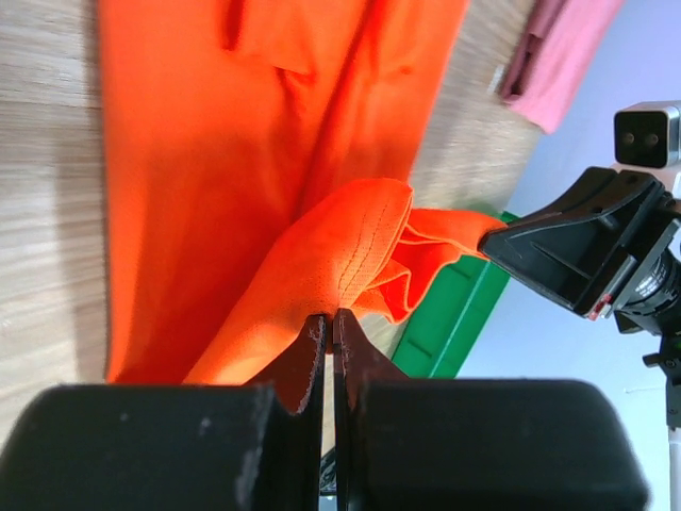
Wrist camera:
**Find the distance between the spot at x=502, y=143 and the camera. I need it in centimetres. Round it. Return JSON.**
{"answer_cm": 52}

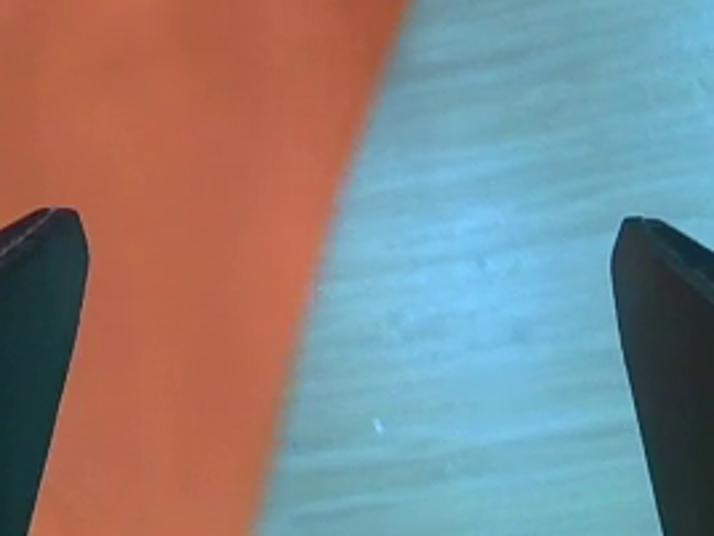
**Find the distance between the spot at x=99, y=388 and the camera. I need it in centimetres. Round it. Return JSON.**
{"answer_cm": 30}

